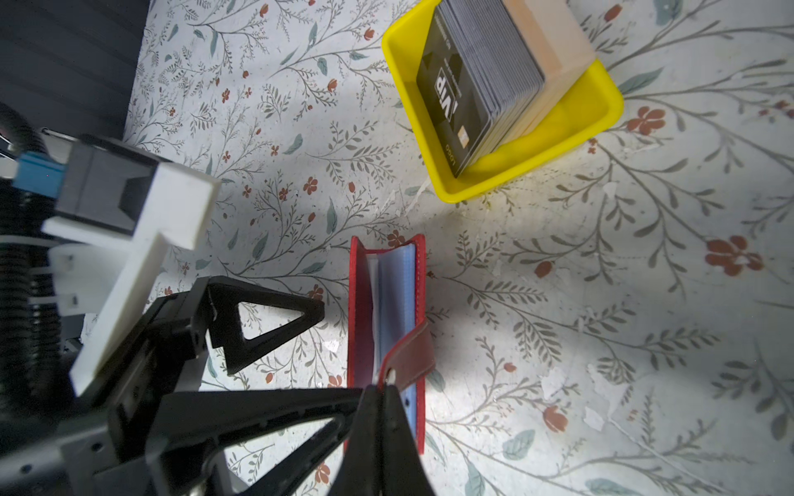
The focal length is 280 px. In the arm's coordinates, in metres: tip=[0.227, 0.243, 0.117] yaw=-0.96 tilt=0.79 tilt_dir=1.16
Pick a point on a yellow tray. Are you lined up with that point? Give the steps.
Yellow tray: pixel (515, 171)
Spot straight below the gripper: (459, 353)
Offset right in the picture ≈ 0.044 m
Offset up in the picture ≈ 0.095 m
Picture right, in the arm's axes = (cos(yaw), sin(yaw)) = (cos(-0.96), sin(-0.96)) = (0.574, -0.819)
Picture up, in the arm's axes = (-sin(yaw), cos(yaw)) = (0.819, 0.574)
Move = offset right × picture right + offset up × picture up = 0.044 × (0.574, -0.819) + 0.095 × (0.819, 0.574) = (0.103, 0.018) m
Goal = tip + move = (0.227, 0.243) + (0.103, 0.018) = (0.330, 0.261) m
Length of the move = √(0.103² + 0.018²) = 0.105 m
Lined up (within 0.02 m)? 0.105 ≥ 0.02, so no
